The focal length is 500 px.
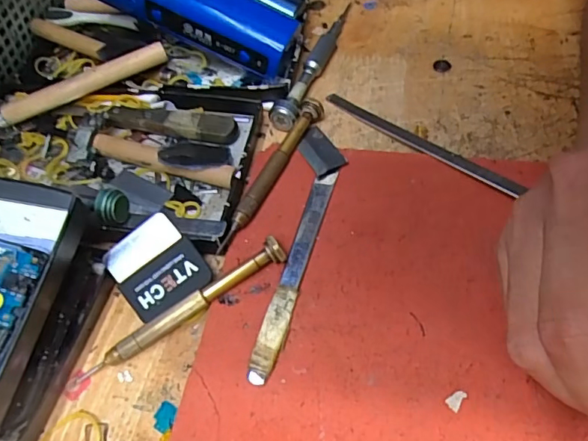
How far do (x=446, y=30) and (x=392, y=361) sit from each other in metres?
0.230

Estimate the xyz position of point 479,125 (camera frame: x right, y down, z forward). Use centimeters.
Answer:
(10.5, -5.3, 28.2)

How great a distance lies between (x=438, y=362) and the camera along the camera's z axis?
0.206 m

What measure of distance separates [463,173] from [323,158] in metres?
0.073

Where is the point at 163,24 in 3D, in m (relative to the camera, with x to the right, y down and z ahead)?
(-0.078, -0.118, 0.299)

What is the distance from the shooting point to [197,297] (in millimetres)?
226

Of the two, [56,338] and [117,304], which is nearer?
[56,338]

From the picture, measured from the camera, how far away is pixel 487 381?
7.84 inches

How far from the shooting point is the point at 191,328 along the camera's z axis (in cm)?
22.9

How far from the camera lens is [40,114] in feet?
0.972

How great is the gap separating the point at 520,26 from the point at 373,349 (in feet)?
0.789

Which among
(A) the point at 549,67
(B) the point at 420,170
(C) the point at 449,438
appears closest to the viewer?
(C) the point at 449,438

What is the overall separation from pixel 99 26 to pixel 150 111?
0.101 meters

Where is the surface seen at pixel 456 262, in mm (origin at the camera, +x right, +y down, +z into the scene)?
(75, 19, 229)

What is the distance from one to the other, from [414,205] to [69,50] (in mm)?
247

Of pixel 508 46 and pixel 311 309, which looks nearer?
pixel 311 309

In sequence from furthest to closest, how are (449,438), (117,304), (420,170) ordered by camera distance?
(420,170), (117,304), (449,438)

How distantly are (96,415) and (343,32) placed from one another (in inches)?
10.65

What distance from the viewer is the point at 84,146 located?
0.273 meters

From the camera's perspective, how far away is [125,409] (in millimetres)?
212

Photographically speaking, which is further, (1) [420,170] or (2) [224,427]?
(1) [420,170]

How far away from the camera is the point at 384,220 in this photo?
247mm

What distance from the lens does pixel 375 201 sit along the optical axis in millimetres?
254
